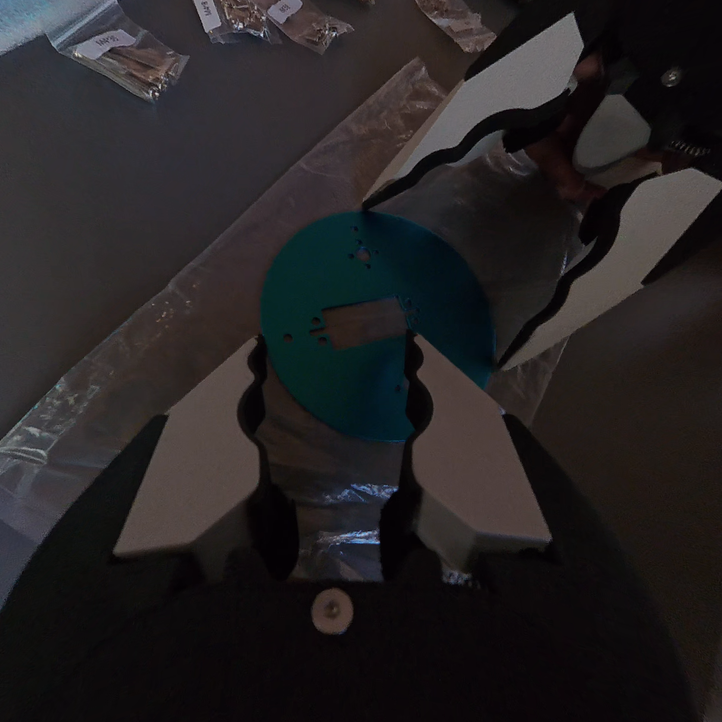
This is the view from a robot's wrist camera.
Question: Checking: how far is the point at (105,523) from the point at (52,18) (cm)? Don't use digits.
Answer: twenty-four centimetres

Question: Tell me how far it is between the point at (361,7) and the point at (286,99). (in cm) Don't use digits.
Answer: ten centimetres

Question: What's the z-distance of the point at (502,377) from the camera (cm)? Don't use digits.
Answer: eighteen centimetres

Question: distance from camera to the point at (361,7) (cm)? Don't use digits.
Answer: twenty-three centimetres

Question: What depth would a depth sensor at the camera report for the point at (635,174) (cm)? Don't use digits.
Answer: eighteen centimetres

